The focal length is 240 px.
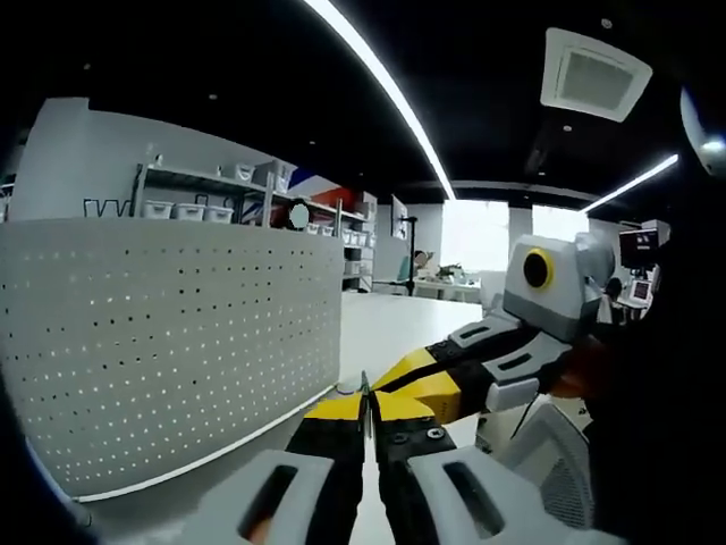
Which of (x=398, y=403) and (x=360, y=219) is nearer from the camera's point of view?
(x=398, y=403)

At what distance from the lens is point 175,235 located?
22.2 centimetres

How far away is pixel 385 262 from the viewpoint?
18.298 feet

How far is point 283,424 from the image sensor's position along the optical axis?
39.8cm

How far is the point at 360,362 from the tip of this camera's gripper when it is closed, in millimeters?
643

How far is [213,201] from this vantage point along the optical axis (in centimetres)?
245.0

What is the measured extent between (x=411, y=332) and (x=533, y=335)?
3.179 ft

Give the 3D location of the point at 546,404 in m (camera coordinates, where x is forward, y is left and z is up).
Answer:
(0.225, -0.247, -0.171)

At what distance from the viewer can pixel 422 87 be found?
2.00 m

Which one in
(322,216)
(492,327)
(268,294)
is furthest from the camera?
(322,216)

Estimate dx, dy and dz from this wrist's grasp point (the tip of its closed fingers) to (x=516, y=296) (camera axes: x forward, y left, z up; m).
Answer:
(0.030, -0.115, 0.037)

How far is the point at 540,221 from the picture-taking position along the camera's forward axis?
14.504 ft

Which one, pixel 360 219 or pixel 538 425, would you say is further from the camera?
pixel 360 219

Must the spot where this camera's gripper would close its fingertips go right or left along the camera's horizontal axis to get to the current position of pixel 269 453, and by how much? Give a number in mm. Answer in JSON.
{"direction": "left", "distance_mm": 25}

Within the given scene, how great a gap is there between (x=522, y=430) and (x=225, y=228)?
50.7 centimetres

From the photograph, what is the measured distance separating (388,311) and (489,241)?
4.57m

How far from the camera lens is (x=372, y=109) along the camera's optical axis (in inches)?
99.29

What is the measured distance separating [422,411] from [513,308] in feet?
0.41

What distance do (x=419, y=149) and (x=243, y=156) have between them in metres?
2.77

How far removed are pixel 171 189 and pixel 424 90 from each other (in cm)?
299.8

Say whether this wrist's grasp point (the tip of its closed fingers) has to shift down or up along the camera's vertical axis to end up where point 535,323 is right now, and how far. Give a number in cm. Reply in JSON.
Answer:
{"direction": "up", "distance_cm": 2.0}

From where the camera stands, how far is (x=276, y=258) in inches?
14.98

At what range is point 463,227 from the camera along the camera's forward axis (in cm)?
523.6

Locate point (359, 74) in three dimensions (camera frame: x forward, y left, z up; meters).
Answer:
(1.834, 0.071, 2.141)

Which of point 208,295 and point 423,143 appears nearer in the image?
point 208,295

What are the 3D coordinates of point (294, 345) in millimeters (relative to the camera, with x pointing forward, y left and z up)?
(438, 138, -128)

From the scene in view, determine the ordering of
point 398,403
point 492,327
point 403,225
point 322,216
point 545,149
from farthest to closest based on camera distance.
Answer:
point 322,216 → point 545,149 → point 403,225 → point 492,327 → point 398,403
